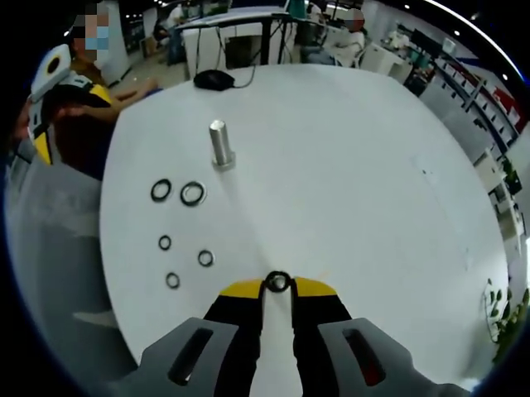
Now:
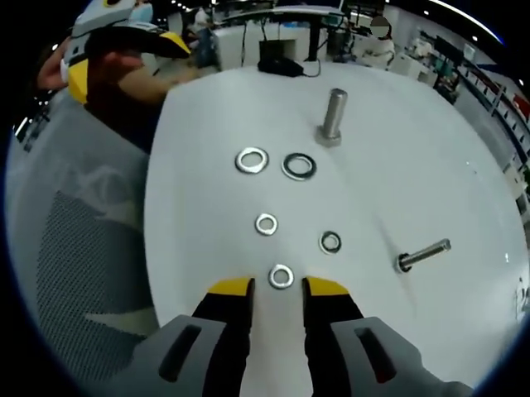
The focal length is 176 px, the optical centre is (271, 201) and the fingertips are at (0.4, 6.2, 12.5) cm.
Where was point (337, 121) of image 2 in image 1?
[221, 150]
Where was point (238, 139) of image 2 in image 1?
[156, 167]
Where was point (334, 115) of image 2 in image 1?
[218, 145]
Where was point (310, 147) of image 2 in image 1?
[206, 174]
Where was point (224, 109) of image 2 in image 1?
[152, 138]
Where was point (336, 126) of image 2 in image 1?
[221, 155]
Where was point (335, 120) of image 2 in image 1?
[220, 149]
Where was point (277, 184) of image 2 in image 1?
[176, 210]
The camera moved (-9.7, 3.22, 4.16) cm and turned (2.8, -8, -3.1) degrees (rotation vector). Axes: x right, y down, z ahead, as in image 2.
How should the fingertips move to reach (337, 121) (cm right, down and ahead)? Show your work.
Match in image 1: (221, 150)
Lens distortion: too large to triangulate
Depth ~ 16.5 cm
Right of the camera ~ 7.1 cm
Down from the camera ~ -8.7 cm
From the fingertips = (right, down, depth) - fingertips = (7.1, -8.7, 16.5) - (0.4, 6.2, 12.5) = (6.7, -14.9, 4.0) cm
Between the fingers? no
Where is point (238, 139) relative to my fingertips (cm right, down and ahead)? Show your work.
Match in image 1: (156, 167)
Lens distortion: too large to triangulate
Depth ~ 20.1 cm
Right of the camera ~ -4.0 cm
Down from the camera ~ -7.6 cm
From the fingertips = (right, down, depth) - fingertips = (-4.0, -7.6, 20.1) - (0.4, 6.2, 12.5) = (-4.4, -13.8, 7.6) cm
Between the fingers? no
